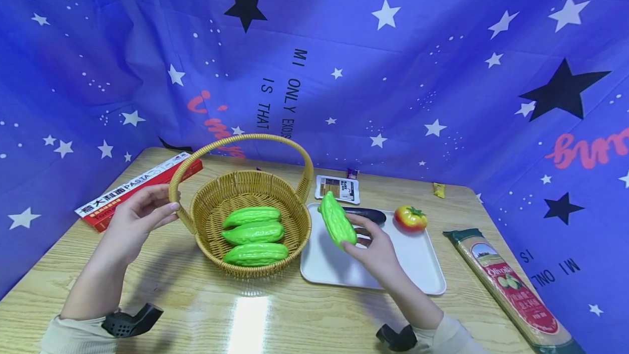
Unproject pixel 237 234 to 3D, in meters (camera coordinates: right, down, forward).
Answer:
(-0.155, 0.127, 0.488)

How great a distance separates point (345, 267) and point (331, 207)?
163 mm

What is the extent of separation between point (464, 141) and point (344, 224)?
0.44m

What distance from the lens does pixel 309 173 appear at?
476 millimetres

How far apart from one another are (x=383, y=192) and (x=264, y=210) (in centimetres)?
35.6

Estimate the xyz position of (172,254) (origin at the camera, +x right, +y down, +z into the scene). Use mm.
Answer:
(-289, 175, 489)

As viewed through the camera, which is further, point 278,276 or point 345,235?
point 278,276

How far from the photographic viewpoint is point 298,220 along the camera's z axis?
0.56 meters

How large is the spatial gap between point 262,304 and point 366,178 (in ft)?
6.75

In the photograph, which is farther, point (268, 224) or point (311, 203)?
point (311, 203)

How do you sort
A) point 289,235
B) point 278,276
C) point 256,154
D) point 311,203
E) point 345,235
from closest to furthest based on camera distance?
1. point 345,235
2. point 278,276
3. point 289,235
4. point 311,203
5. point 256,154

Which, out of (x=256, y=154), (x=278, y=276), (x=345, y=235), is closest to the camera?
(x=345, y=235)

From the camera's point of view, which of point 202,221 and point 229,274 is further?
point 202,221

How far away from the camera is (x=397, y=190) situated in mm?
728

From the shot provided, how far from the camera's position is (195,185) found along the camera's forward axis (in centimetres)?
62.6

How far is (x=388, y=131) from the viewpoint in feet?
2.08

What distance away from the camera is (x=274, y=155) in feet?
2.32

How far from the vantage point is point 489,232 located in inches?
26.21

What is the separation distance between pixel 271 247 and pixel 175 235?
225 mm

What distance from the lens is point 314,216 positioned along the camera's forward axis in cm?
59.6

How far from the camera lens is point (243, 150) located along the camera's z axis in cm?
69.6

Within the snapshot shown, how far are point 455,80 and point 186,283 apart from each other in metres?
0.70

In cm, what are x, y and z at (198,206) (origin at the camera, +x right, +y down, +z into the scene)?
(-24.9, 7.1, 51.9)
